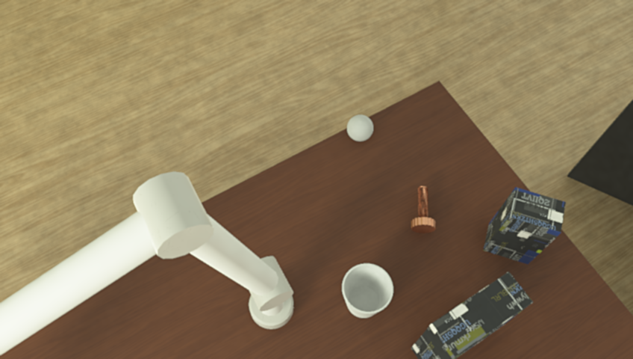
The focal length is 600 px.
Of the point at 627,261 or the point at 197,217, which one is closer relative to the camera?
the point at 197,217

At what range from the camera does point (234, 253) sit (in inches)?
30.06

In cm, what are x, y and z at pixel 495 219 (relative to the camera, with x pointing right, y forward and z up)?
(35.0, 117.6, -7.8)

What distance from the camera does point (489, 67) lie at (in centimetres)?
257.0

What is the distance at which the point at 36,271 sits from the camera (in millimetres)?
2139

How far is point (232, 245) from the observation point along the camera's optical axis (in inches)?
29.63

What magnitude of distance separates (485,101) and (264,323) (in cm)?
170.9

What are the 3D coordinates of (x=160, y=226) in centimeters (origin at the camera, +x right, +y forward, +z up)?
(-15.6, 60.1, -4.7)

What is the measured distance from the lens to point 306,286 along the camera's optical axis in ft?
3.828

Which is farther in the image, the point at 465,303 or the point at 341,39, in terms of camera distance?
the point at 341,39

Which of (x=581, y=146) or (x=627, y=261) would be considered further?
(x=581, y=146)

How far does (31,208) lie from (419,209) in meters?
1.639

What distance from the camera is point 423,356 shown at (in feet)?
3.505

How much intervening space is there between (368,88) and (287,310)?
1.557 m

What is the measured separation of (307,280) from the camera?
3.846ft

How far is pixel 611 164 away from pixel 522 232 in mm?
1284

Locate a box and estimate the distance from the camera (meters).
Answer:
[472,320], 0.940 meters

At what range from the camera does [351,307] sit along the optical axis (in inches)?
41.69

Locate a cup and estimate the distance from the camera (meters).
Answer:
(366, 289), 1.161 meters

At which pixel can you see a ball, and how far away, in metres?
(360, 128), 1.266 metres
